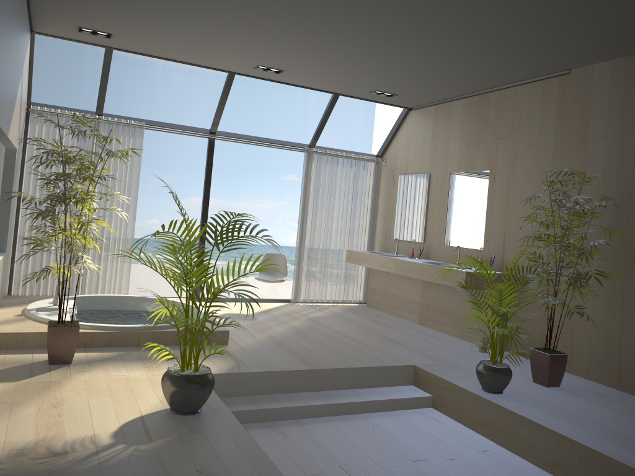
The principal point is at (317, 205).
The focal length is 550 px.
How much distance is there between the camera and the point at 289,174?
17.7m

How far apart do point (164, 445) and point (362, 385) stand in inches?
82.8

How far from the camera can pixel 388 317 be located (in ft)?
22.8

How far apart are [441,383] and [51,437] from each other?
2.82 meters

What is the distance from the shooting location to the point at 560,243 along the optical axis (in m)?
4.34

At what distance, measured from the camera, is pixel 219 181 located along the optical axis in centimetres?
1721

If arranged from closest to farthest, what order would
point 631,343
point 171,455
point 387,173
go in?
point 171,455, point 631,343, point 387,173

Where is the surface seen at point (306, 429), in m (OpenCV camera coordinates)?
(-0.08, 1.52, 3.70)

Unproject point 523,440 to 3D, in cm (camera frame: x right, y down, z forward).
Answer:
(133, 153, 355)

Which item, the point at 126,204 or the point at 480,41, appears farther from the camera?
the point at 126,204

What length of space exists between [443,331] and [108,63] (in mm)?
4710

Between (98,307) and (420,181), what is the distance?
4058 mm

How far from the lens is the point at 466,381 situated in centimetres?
427

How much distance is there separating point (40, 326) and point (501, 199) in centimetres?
447

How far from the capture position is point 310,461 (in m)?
3.23

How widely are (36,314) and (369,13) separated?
364 centimetres

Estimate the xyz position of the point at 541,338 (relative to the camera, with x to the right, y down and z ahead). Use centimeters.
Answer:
(210, 125, 515)

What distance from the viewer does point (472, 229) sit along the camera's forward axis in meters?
6.12

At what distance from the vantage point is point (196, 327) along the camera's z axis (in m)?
3.05

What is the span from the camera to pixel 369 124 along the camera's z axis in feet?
59.3

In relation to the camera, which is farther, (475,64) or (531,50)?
(475,64)

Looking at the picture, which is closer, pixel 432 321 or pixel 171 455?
pixel 171 455

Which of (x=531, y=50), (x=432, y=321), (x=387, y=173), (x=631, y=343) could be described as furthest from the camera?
(x=387, y=173)
